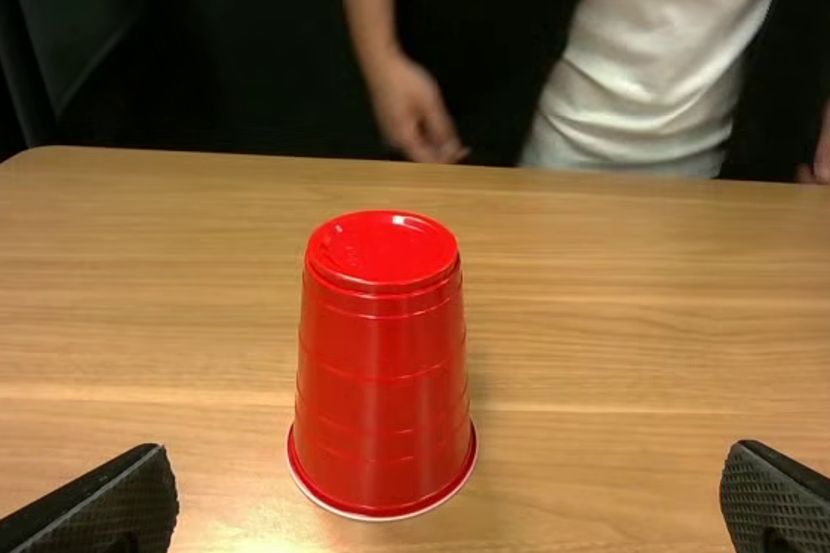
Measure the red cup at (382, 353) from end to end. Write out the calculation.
True span: about 13.6 cm
Edge pixels: (382, 211), (382, 519)
Span in the image = 519 - 211 = 308 px
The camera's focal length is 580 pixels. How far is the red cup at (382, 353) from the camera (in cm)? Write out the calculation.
Distance = focal length * true span / span in the image = 580 * 13.6 / 308 = 25.6 cm
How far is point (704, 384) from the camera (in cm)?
34.7
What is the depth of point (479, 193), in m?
0.564
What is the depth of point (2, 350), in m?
0.335
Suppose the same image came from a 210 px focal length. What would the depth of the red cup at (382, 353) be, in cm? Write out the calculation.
Distance = focal length * true span / span in the image = 210 * 13.6 / 308 = 9.3 cm
